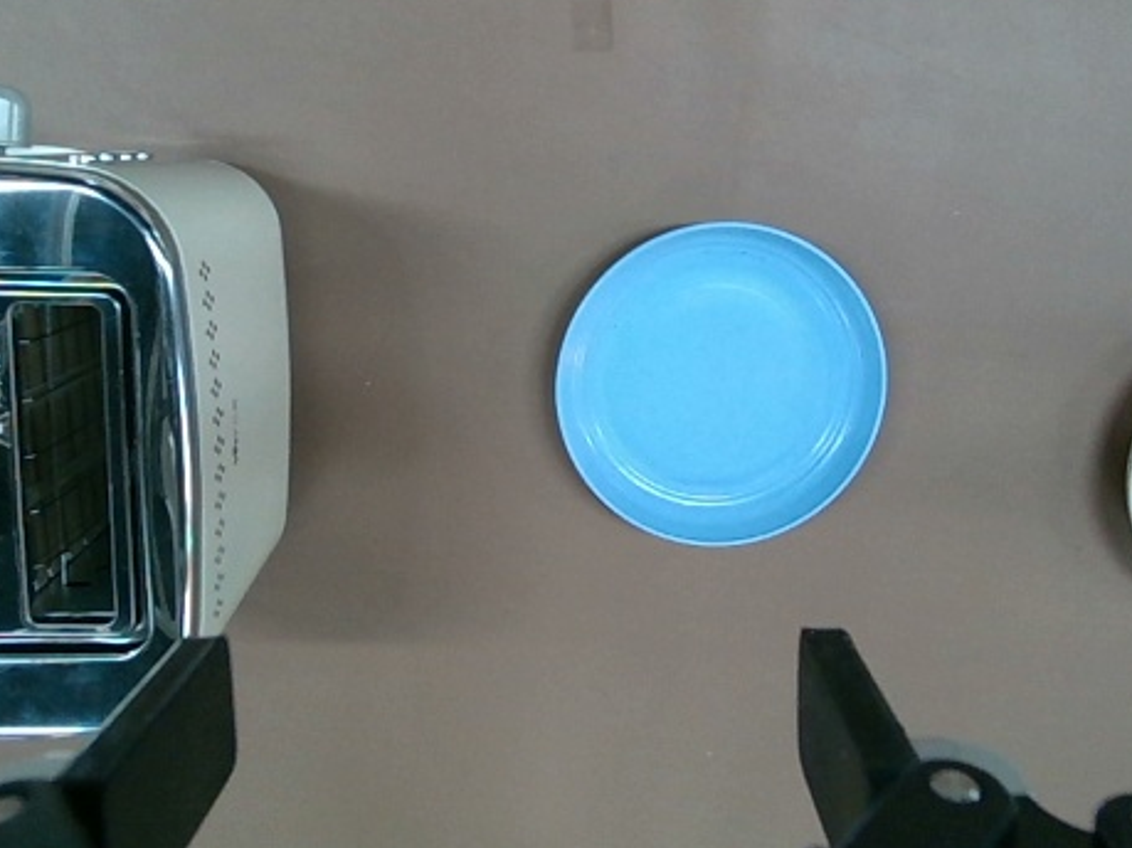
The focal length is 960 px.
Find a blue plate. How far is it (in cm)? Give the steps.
Pixel: (718, 395)
Edges: (556, 383), (884, 383)
Span in pixels = 884 - 556 = 328 px
True span ~ 19.8 cm
Depth = focal length * true span / span in pixels = 960 * 19.8 / 328 = 58.0 cm
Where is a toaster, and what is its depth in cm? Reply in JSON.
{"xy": [117, 277], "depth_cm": 38.0}
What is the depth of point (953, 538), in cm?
61.7
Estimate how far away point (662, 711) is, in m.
0.624
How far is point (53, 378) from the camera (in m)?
0.403
